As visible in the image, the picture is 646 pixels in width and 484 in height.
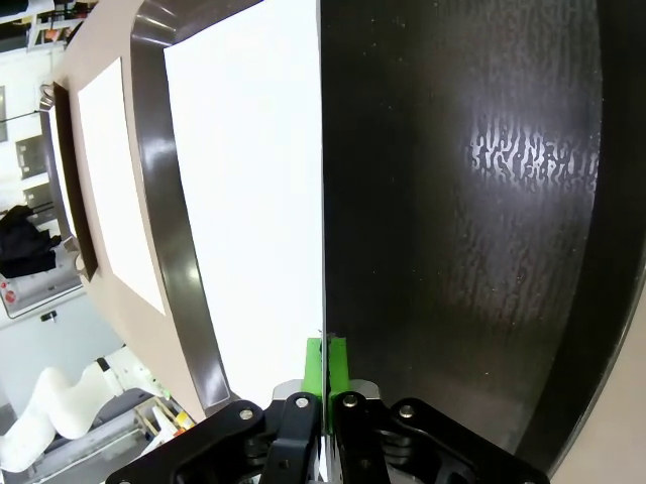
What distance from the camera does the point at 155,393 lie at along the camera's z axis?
0.898m

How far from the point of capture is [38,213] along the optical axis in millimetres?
2953

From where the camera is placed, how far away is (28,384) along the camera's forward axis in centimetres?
317.7

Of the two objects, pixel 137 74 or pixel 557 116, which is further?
pixel 137 74

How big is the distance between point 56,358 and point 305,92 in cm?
482.2

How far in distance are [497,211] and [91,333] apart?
4759 mm

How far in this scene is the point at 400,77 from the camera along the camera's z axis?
119 mm

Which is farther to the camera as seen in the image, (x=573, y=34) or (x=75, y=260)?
(x=75, y=260)

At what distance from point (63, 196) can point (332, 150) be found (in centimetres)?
82.3

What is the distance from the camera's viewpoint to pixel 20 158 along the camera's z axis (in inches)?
106.57

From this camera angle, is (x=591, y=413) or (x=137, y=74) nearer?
(x=591, y=413)

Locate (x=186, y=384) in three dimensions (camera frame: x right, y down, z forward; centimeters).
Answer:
(-18.8, 18.1, 44.9)

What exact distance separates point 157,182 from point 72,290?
439.4cm

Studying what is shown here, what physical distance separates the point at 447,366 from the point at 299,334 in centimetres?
9.2

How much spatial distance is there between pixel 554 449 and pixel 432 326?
82 mm

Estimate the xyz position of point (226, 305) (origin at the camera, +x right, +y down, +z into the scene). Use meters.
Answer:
(-0.073, 0.040, 0.263)

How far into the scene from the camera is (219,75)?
0.183 m

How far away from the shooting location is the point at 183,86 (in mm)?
211

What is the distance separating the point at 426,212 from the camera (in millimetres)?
132

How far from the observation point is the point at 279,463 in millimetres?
72

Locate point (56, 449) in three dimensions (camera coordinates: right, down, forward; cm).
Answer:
(-337.6, 249.3, 317.9)

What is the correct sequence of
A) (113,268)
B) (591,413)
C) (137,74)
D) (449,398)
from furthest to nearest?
(113,268) > (137,74) > (449,398) > (591,413)

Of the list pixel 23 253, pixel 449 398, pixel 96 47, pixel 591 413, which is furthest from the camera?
pixel 23 253
